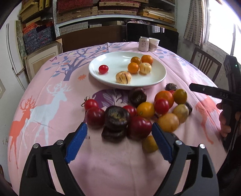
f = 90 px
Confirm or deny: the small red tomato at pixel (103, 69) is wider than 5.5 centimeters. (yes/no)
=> no
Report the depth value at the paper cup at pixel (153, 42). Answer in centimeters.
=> 46.0 centimeters
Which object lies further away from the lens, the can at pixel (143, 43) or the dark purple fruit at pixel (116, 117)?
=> the can
